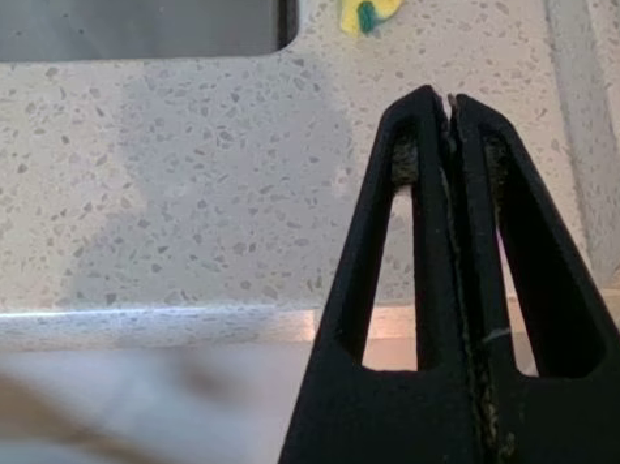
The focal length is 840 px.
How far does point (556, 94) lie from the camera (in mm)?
301

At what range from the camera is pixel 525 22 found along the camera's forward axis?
314mm

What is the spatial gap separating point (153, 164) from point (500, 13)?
5.66 inches

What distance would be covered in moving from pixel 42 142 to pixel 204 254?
77 millimetres

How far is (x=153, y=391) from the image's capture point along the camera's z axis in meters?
0.404

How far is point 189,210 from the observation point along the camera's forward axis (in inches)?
11.84

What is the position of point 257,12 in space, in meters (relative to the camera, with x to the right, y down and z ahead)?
(-0.037, -0.158, 0.594)

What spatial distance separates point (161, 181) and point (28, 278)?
2.23 inches

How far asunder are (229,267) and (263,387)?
12.6 centimetres

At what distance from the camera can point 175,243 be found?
11.78 inches

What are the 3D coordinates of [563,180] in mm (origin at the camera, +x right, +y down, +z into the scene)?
(89, -18, 291)

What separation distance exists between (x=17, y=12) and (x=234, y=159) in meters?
0.376

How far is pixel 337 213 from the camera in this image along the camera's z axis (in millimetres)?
292

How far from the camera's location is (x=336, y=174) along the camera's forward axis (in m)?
0.295

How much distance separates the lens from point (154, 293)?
296mm

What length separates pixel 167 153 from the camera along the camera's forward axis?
0.306m

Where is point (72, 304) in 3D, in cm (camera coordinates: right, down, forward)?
(-8.1, 2.4, 29.9)

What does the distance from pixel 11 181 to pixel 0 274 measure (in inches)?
1.36
